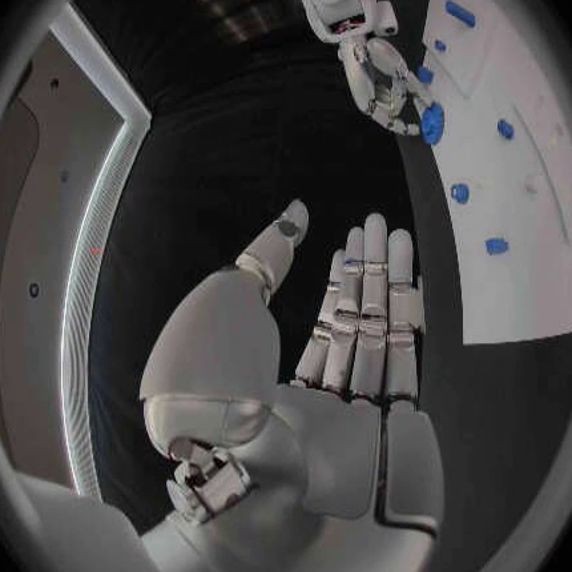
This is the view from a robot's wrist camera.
### From the camera, how far is the spot at 135,202, in centimeters? Digits only.
95.3

### Find the depth of the spot at 212,170. Report lengths in centimeters. Digits only.
84.8

### Give me the range from the camera to the spot at 157,222. Report lengths in centimeters. Digits only.
84.9

### From where this photo was taken, how far away is the spot at 129,257, in centimeters? Digits only.
84.4

### Estimate the camera's range to the spot at 224,148. Report lengths in centimeters. Digits only.
87.0

### In three-dimensional space, how far apart are the spot at 224,148 and the spot at 129,257, in centimeters? Digits only.
76.3

### does the camera sit more than 60 cm from the spot at 204,184
Answer yes or no.
yes

### Estimate the distance from the camera to the spot at 221,165. Report lengths in centimeters. Digits only.
84.0

